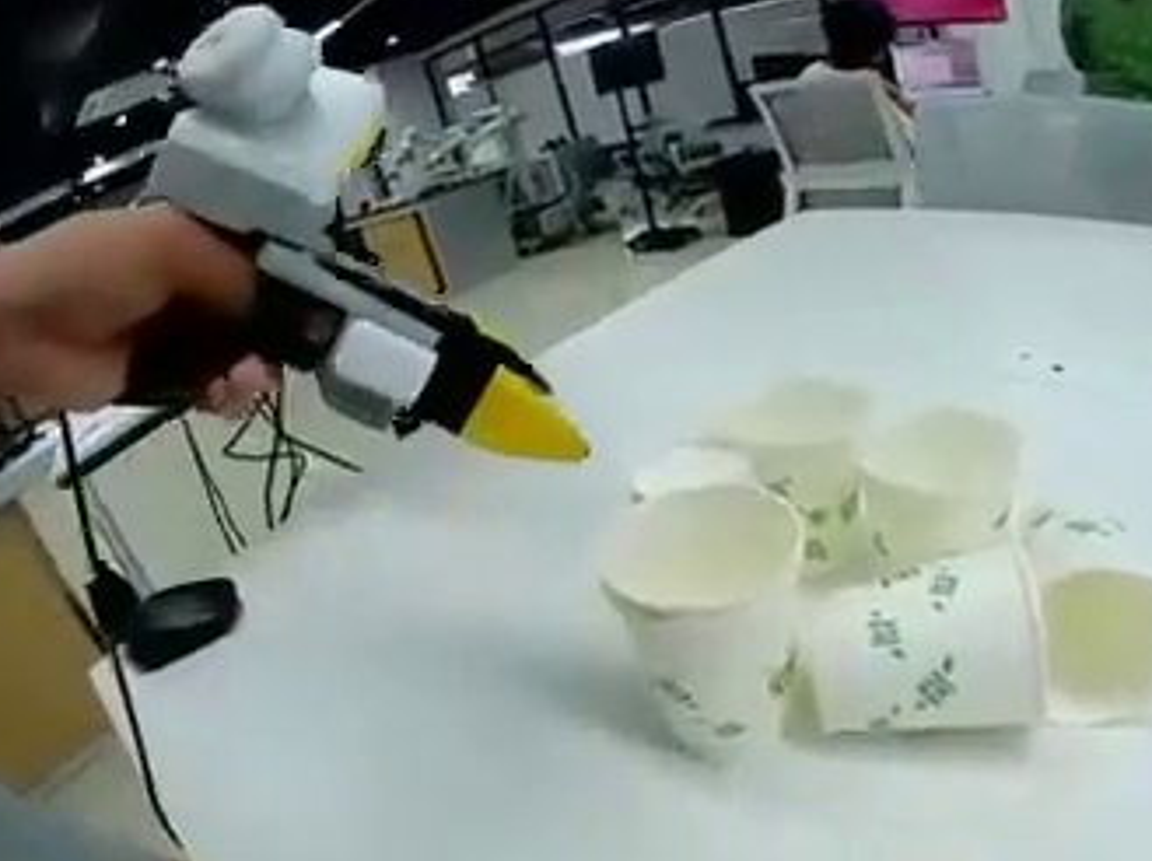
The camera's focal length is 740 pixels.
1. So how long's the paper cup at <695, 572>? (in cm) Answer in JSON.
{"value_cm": 10.0}
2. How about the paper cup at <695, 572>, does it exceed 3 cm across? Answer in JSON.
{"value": true}
